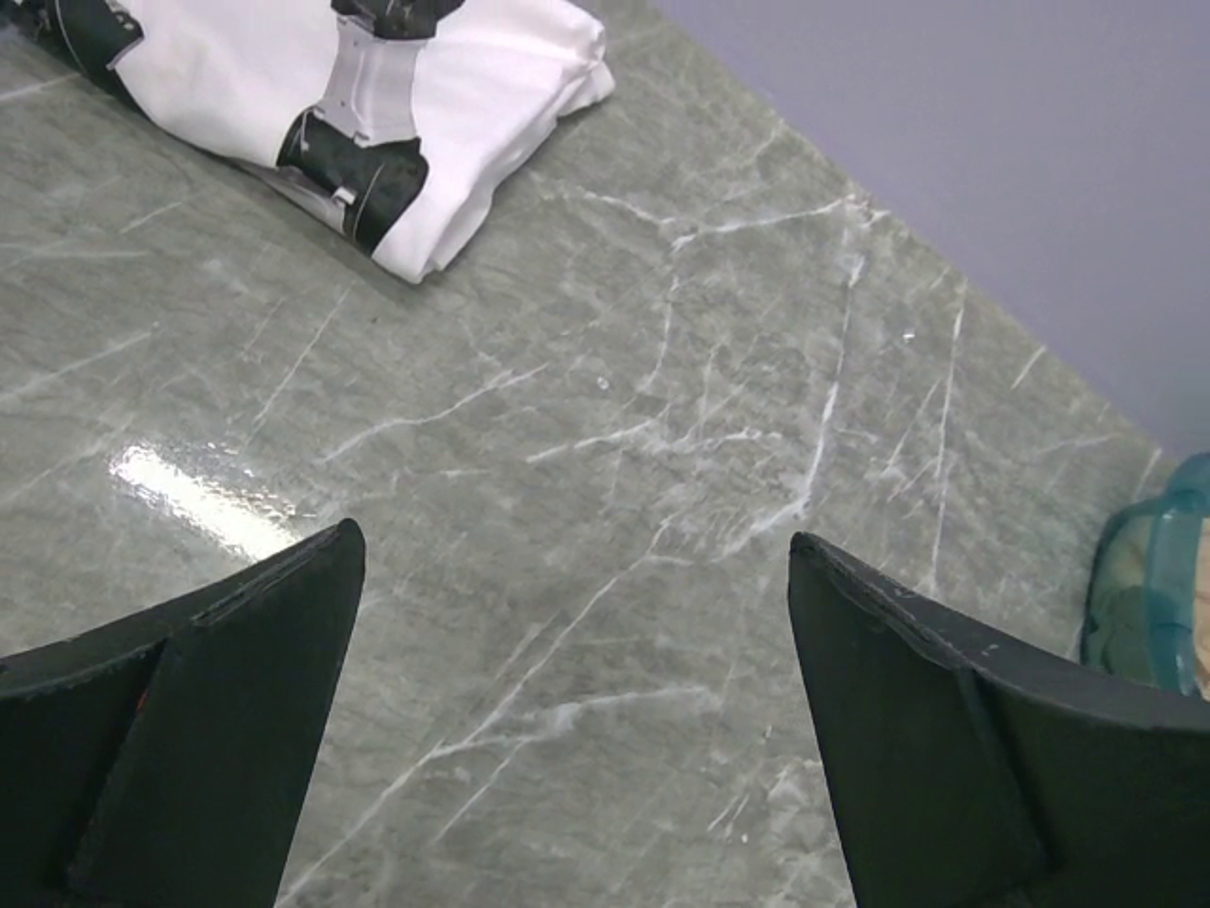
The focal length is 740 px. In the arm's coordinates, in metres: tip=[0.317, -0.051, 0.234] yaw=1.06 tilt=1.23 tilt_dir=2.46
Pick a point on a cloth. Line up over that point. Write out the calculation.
Cloth: at (388, 112)
Where the gripper would land: (381, 627)
Offset right in the image ≈ -0.031 m
Offset up in the image ≈ 0.236 m
Image right, in the arm's axes = (cos(yaw), sin(yaw)) = (cos(1.06), sin(1.06)) = (0.489, 0.872)
Image up, in the arm's axes = (-sin(yaw), cos(yaw)) = (-0.872, 0.489)
Move = offset right × image right + offset up × image up = -0.031 × (0.489, 0.872) + 0.236 × (-0.872, 0.489) = (-0.221, 0.088) m
Goal = tip + move = (0.317, -0.051) + (-0.221, 0.088) = (0.096, 0.037) m
Length of the move = √((-0.221)² + 0.088²) = 0.238 m
Lined up already (within 0.02 m)? 0.238 ≥ 0.02, so no
